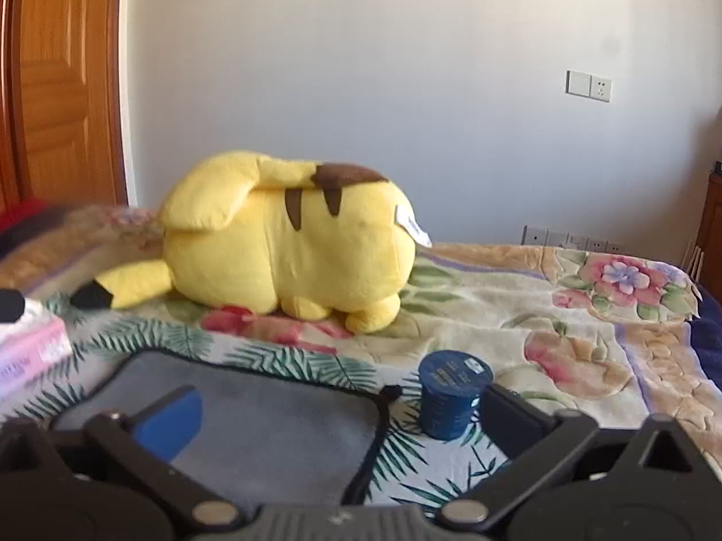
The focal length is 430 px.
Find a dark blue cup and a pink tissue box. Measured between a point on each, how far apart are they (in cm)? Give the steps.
Dark blue cup: pixel (451, 394), depth ~ 33.5 cm
Pink tissue box: pixel (12, 360), depth ~ 35.9 cm
Offset in the image plane ~ 45.3 cm
Depth offset = 35.9 - 33.5 = 2.4 cm
Total distance = sqrt(offset in the image plane**2 + depth offset**2) = sqrt(45.3**2 + 2.4**2) = 45.4 cm
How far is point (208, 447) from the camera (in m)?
0.33
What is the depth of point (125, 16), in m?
1.40
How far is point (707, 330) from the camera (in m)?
0.53
